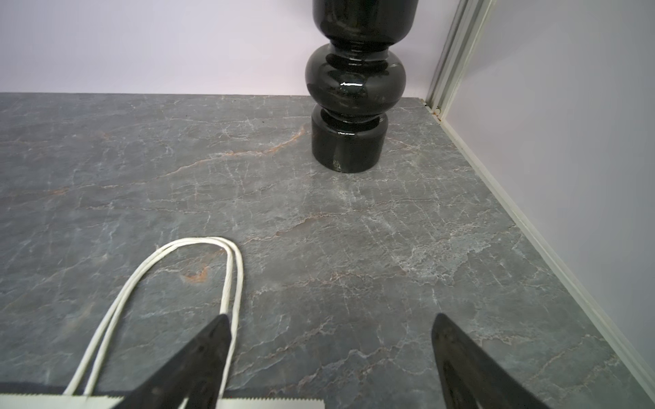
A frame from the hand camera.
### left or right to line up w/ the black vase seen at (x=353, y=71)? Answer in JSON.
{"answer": "right"}

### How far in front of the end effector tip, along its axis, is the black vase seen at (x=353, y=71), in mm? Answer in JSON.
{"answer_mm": 165}

